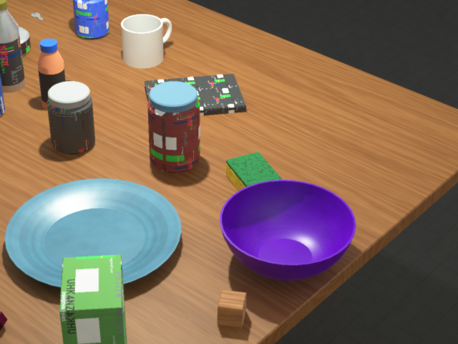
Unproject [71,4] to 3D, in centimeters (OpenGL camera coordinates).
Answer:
(-34.4, 36.6, -210.5)

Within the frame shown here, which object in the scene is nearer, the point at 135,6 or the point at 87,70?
the point at 87,70

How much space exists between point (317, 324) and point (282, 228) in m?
1.031

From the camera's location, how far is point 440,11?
3914mm

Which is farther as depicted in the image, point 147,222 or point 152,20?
point 152,20

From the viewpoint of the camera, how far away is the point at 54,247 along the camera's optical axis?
1.434m

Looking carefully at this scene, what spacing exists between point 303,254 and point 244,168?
7.91 inches

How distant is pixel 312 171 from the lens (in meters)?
1.609

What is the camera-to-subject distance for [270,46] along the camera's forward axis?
1.965m

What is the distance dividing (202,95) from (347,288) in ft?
3.185

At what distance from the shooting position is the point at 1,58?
1.756 m

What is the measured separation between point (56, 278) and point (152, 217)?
19.4 centimetres

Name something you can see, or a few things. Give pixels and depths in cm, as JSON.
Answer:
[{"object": "mug", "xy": [144, 40], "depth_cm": 184.7}, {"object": "plate", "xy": [93, 228], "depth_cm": 147.2}]

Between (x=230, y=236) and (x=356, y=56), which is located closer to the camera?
(x=230, y=236)

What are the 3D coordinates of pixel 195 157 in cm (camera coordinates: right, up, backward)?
(-5.6, 2.4, -159.6)

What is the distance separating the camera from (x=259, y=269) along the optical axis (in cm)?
133.4

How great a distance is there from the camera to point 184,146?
61.70 inches

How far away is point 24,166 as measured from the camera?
160.8 cm
